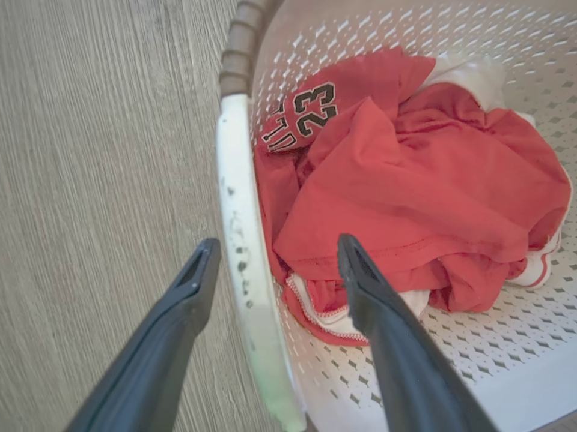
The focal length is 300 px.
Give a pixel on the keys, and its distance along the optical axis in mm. not in the image
Where in the image do you see the basket wall, and how far from the camera (in mm)? (565, 60), 199 mm
